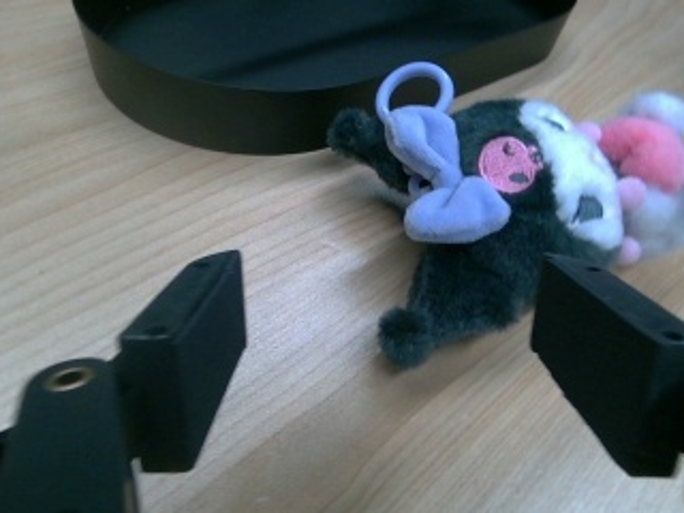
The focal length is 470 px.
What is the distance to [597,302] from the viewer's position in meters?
0.077

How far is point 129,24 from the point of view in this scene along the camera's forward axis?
0.767ft

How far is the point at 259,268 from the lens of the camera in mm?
158

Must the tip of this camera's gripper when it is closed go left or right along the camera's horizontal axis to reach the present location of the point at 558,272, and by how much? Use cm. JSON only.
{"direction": "right", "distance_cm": 3.1}

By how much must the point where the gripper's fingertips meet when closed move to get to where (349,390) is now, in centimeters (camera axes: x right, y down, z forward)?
(-0.9, 3.2, 2.2)

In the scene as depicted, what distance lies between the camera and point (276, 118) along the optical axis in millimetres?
181

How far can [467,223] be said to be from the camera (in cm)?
12.8

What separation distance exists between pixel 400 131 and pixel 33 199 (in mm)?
129

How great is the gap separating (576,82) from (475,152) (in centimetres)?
17.8

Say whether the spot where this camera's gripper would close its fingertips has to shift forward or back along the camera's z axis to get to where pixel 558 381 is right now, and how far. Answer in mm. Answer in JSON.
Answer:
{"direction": "back", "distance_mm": 25}

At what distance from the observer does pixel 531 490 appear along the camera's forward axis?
125mm

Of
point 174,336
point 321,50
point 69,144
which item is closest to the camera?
point 174,336

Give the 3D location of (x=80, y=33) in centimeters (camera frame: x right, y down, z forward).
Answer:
(-12.9, -11.0, 22.9)

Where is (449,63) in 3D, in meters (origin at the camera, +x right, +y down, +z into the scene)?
(0.050, -0.090, 0.215)

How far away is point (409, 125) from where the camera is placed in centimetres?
14.1

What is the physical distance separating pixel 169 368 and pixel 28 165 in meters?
0.148

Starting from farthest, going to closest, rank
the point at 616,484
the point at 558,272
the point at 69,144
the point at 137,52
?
the point at 137,52 > the point at 69,144 > the point at 616,484 > the point at 558,272

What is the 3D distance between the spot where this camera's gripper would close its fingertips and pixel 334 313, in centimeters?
4.1

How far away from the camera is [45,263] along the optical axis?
0.147 m

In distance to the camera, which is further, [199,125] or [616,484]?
[199,125]

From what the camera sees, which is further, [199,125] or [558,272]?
[199,125]

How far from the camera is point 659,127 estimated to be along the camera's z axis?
15.1 centimetres

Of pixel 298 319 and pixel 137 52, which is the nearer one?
pixel 298 319

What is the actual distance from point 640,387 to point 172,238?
0.141 metres

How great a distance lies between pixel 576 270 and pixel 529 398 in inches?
2.75

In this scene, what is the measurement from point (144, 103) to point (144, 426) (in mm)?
152

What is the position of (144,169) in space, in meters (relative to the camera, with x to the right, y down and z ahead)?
(-0.076, -0.033, 0.178)
